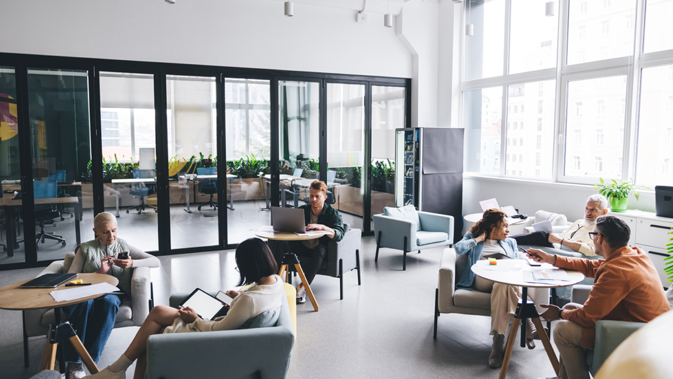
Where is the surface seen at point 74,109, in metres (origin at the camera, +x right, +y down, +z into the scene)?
(-3.59, -1.09, 6.10)

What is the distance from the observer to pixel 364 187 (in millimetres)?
8215

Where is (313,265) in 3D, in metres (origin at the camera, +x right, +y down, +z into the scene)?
(-0.25, 0.82, 4.89)

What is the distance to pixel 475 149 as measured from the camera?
828 centimetres

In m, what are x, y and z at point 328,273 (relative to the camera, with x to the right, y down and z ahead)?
(-0.09, 0.93, 4.99)

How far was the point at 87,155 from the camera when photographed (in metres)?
6.22

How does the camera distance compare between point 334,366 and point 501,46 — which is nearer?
point 334,366

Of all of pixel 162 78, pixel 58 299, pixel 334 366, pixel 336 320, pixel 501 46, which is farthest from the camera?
pixel 501 46

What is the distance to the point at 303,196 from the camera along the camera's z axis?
760 centimetres

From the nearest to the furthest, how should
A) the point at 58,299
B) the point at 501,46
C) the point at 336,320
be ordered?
the point at 58,299
the point at 336,320
the point at 501,46

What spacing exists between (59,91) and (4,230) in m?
1.99

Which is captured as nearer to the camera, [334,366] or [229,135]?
[334,366]

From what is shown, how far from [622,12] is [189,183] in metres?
6.47

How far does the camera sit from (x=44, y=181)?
605 centimetres

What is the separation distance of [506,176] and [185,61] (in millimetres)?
5485

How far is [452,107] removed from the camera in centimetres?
820

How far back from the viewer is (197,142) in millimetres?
6841

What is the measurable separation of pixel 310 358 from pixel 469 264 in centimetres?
158

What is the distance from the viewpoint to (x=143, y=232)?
21.8 ft

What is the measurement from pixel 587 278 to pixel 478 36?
502cm

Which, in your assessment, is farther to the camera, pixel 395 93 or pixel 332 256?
pixel 395 93

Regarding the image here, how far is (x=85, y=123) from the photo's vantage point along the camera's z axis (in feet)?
20.2

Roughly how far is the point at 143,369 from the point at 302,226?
2.21 metres
